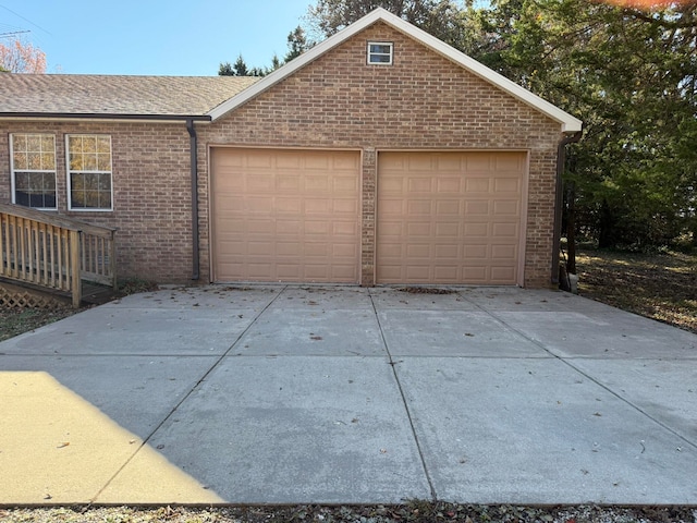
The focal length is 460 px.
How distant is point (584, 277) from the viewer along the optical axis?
13.0 m

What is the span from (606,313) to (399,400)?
543cm

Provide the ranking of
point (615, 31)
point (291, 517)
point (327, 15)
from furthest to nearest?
point (327, 15)
point (615, 31)
point (291, 517)

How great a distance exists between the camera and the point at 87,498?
254 cm

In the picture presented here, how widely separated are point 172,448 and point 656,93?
33.6ft

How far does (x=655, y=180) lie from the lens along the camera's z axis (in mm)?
7508

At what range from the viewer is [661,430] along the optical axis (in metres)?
3.42

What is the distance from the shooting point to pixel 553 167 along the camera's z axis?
965 centimetres

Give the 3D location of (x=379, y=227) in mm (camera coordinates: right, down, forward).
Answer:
(662, -731, 9891)

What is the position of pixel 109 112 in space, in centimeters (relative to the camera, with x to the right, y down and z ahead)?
(-474, -295, 920)

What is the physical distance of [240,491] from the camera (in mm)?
2613

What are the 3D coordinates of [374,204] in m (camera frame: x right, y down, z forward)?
(0.54, -1.20, 9.71)

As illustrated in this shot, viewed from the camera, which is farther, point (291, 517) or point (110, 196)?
point (110, 196)

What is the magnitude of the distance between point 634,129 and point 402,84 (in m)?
4.60

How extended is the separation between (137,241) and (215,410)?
7.03 m

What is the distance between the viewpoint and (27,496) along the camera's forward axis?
2.55 m

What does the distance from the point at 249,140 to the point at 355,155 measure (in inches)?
86.5

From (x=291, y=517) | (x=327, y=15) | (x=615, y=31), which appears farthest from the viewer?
(x=327, y=15)

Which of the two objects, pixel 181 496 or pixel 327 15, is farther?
pixel 327 15

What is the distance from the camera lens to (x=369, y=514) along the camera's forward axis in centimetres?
247

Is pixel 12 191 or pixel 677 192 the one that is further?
pixel 12 191

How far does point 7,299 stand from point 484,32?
15.9 metres

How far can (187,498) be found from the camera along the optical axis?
2.55 metres
